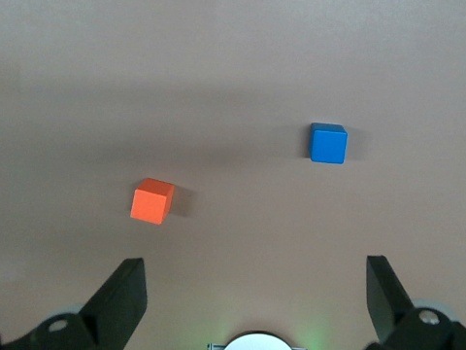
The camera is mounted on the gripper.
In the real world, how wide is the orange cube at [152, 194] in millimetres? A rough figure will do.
56 millimetres.
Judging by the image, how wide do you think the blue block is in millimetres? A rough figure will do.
54 millimetres.
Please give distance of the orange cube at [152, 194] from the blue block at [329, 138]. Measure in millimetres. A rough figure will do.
282 millimetres.
